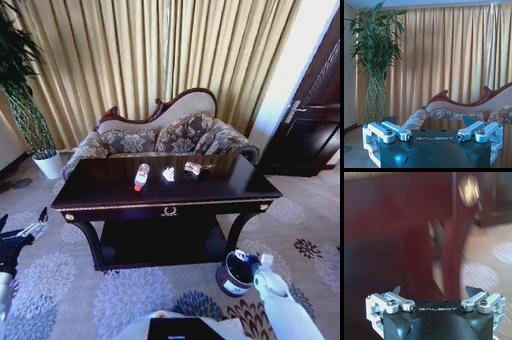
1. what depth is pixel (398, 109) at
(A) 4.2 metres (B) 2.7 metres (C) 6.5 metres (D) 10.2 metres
B
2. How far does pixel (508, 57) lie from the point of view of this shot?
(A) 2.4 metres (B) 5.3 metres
A
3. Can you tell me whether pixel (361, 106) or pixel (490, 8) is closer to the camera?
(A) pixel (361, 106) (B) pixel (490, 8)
B
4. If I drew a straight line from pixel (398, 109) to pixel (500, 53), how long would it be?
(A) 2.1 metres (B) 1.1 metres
A
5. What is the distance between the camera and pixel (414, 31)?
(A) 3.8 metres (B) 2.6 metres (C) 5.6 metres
B
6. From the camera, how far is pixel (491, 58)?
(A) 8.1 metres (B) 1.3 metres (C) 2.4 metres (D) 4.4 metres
C
